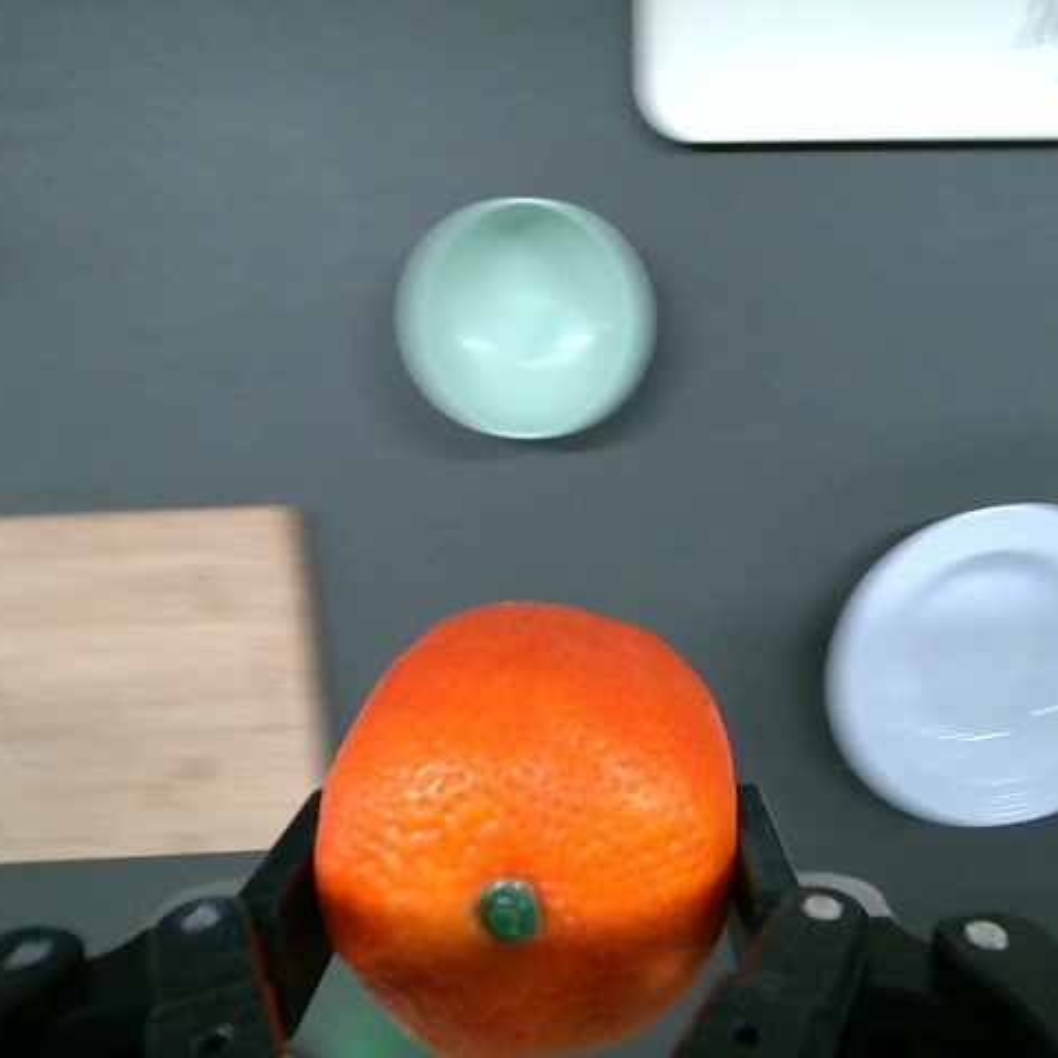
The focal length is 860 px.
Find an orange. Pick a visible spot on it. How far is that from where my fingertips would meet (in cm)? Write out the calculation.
Where the fingertips would meet: pixel (539, 861), depth ~ 16.4 cm
Orange: pixel (530, 825), depth ~ 11.6 cm
Ahead = object depth - fingertip depth = 11.6 - 16.4 = -4.8 cm
Right of the fingertips ~ 0.2 cm
Down from the fingertips ~ -2.3 cm
Distance = sqrt(ahead**2 + right**2 + down**2) = sqrt((-4.8)**2 + 0.2**2 + (-2.3)**2) = 5.3 cm
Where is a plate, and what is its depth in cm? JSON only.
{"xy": [1006, 660], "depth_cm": 57.5}
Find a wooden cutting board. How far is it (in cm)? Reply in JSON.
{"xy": [104, 688], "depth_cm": 56.7}
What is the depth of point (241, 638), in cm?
56.2
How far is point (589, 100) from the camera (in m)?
0.518
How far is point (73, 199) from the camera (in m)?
0.524
